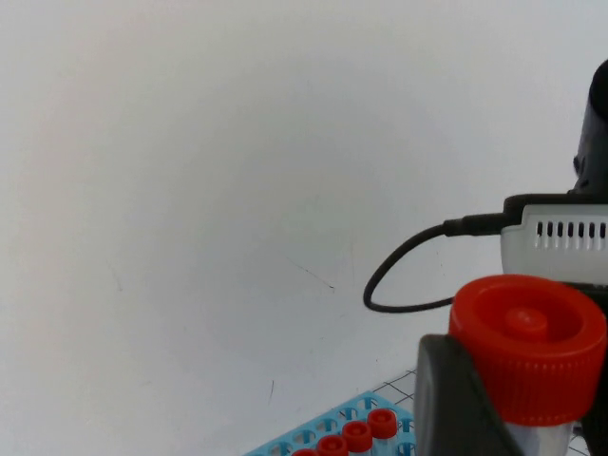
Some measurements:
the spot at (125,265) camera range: 57.8 cm
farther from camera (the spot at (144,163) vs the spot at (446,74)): the spot at (446,74)
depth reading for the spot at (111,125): 54.0 cm
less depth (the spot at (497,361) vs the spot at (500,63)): the spot at (497,361)
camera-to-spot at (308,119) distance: 65.3 cm
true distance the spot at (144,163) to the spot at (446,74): 40.6 cm
